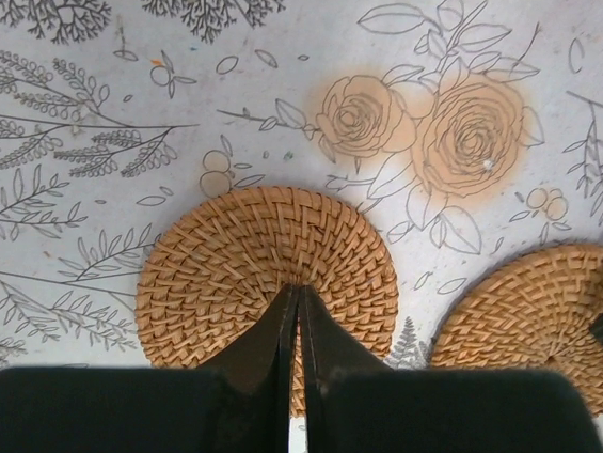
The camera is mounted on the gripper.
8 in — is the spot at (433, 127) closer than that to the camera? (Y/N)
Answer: Y
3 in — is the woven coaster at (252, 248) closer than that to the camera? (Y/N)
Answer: N
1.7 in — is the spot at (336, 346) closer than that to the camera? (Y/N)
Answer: N
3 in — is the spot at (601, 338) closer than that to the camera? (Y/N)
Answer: N
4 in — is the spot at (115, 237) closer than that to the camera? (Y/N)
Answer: N
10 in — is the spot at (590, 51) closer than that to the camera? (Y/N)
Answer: Y
